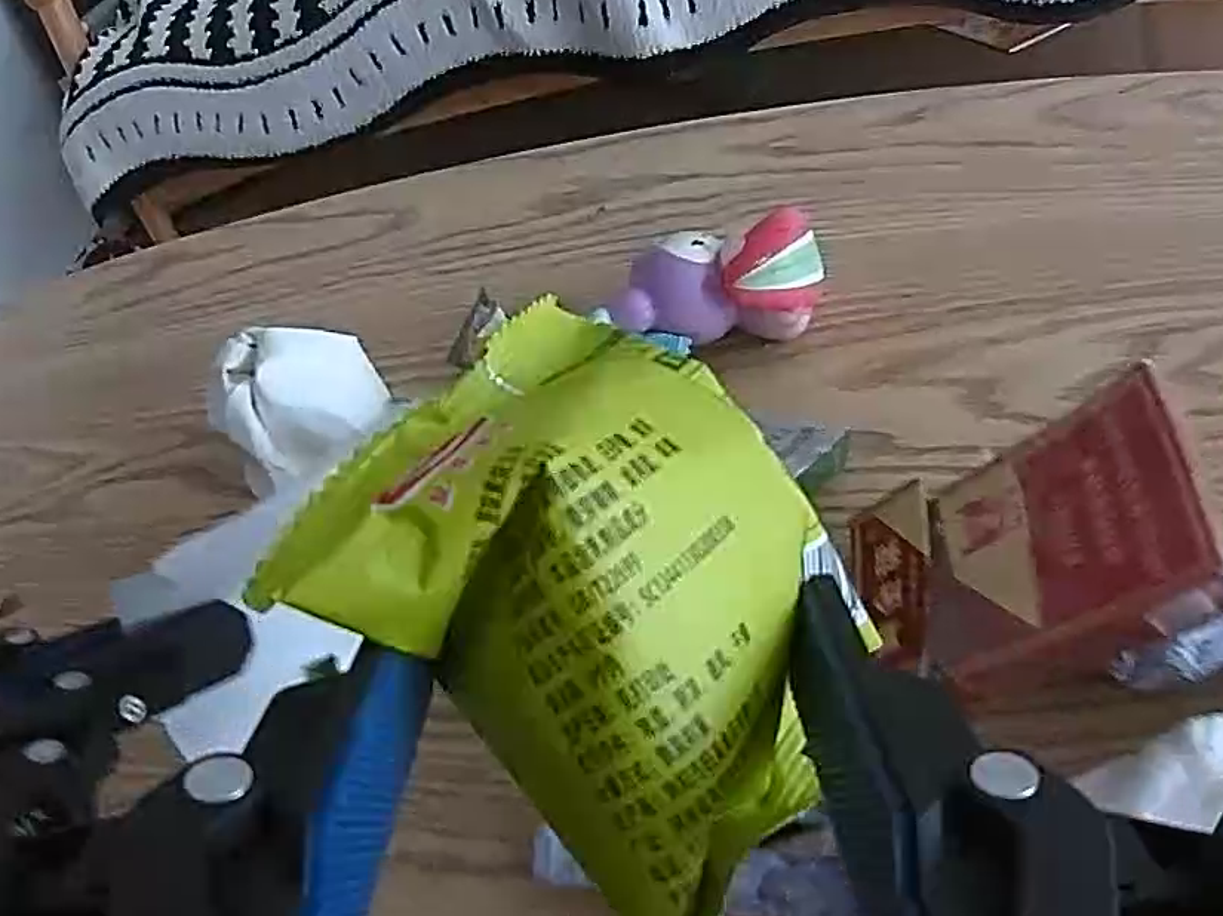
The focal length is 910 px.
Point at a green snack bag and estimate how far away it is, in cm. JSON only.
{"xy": [578, 526], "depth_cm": 9.8}
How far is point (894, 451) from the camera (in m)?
0.266
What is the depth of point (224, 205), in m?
1.093
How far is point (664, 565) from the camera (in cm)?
10.1
